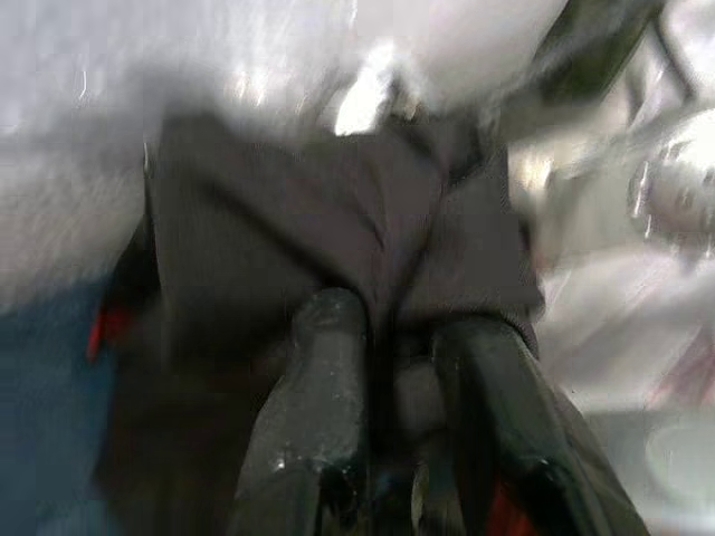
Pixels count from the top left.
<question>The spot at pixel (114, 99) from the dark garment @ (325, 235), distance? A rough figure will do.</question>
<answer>The 3D distance between the spot at pixel (114, 99) and the dark garment @ (325, 235) comes to 11cm.</answer>
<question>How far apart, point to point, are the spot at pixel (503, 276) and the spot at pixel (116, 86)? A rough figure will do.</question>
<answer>The vector from the spot at pixel (503, 276) to the spot at pixel (116, 86) has a length of 15cm.</answer>
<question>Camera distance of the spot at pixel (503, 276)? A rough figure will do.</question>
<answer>As far as I can tell, the spot at pixel (503, 276) is 9cm from the camera.</answer>
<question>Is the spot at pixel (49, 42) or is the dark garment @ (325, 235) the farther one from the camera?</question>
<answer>Checking the spot at pixel (49, 42) against the dark garment @ (325, 235), the farther from the camera turns out to be the spot at pixel (49, 42).</answer>
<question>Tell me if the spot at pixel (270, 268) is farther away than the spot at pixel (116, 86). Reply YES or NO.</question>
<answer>NO</answer>
